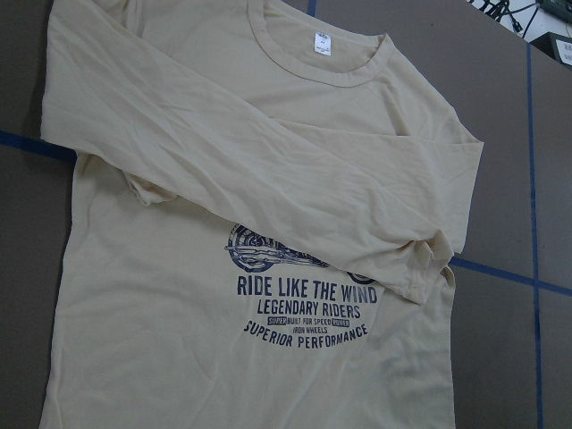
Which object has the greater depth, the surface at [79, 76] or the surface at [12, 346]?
the surface at [79, 76]
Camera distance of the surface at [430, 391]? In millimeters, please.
444 millimetres
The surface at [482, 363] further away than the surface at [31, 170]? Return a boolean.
true
